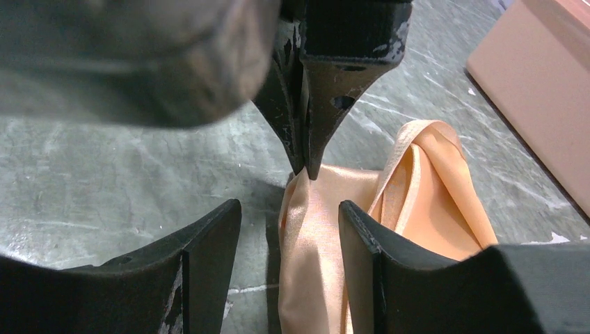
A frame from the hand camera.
Prompt: Need to know the nearer one: pixel x=128, y=203 or pixel x=487, y=94.
Response: Pixel x=128, y=203

Prompt: What distance separates pixel x=126, y=213 from the camera in cm? Roughly is fine.
Response: Around 15 cm

Prompt: How much farther away does pixel x=574, y=99 sit than pixel x=217, y=213 in cm? Roughly is fine.
Response: Around 16 cm

Prompt: Can you tell how far pixel x=245, y=172 is from the camera in cm? Roughly is fine.
Response: Around 18 cm

Prompt: In the actual world, pixel x=515, y=72 is how far from pixel x=245, y=172 in cm? Roughly is fine.
Response: Around 31 cm

Prompt: In this picture, how far from the camera is pixel x=515, y=72 in cm? Roughly is fine.
Response: Around 32 cm

Prompt: Estimate the real-world distance between pixel x=487, y=94 and pixel x=128, y=203. Report lengths in cm. Roughly is fine.
Response: Around 38 cm

Prompt: What distance is there between pixel x=126, y=213 and pixel x=217, y=213 in cm? Roughly is fine.
Response: Around 6 cm

